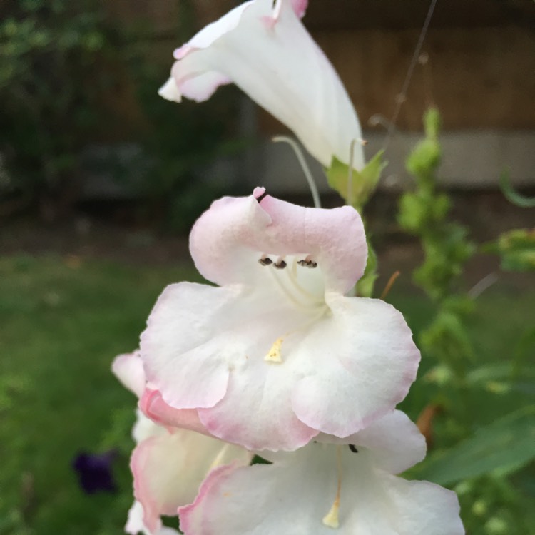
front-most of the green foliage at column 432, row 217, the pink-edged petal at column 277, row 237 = the pink-edged petal
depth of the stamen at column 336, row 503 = 6.0 inches
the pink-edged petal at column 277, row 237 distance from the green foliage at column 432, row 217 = 4.5 inches
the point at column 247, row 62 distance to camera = 6.9 inches
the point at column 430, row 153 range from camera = 9.9 inches
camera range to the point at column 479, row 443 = 7.4 inches
